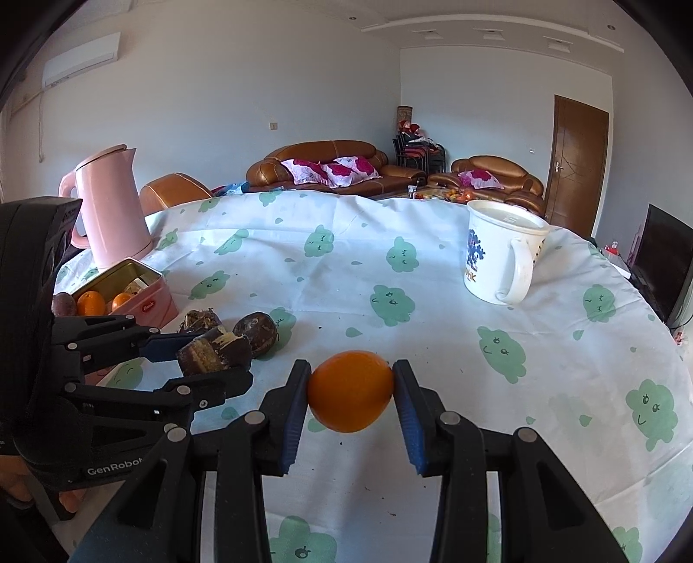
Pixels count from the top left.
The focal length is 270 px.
Of pixel (301, 173) and the white mug @ (498, 255), the shallower in depth is the white mug @ (498, 255).
Of pixel (504, 283) and pixel (437, 428), nearest the camera position is pixel (437, 428).
The range from the camera to the tablecloth @ (433, 338) is 22 cm.
Looking through the camera, pixel (558, 197) is about 275 cm away.
Pixel (438, 187) is at a depth of 291 cm.
The camera is separated from pixel (283, 120) by 247 cm.
